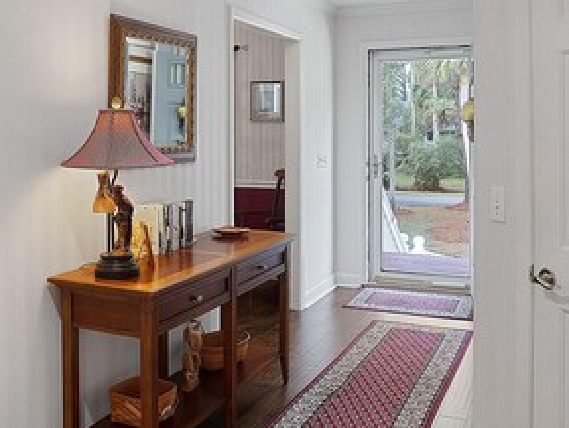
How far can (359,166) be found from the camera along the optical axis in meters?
6.21

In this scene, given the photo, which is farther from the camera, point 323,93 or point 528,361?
point 323,93

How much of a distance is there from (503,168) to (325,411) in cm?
163

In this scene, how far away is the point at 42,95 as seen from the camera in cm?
256

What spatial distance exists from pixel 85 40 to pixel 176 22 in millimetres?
796

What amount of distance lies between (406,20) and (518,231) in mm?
3934

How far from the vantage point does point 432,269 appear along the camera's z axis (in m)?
6.32

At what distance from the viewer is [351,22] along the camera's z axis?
606 cm

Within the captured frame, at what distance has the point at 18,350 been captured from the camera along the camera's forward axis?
2.53m

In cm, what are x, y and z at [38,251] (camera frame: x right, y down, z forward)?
(-95, 14, 261)

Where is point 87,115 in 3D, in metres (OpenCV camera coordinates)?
(-0.84, -0.42, 2.83)

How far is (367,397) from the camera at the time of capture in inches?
145

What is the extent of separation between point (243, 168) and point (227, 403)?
12.6 ft

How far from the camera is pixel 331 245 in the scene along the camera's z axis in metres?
6.26

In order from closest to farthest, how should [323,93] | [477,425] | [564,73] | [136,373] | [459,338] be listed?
[564,73]
[477,425]
[136,373]
[459,338]
[323,93]

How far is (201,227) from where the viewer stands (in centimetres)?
392

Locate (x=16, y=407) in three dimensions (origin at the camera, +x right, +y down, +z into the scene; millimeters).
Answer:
(-991, 708, 2534)

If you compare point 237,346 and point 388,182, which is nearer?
point 237,346

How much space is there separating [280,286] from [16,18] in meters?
2.10

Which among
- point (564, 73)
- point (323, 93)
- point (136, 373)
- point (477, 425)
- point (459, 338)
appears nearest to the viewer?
point (564, 73)

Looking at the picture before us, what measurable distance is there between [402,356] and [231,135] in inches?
66.5

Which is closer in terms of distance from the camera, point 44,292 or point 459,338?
point 44,292

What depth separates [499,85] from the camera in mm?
2408
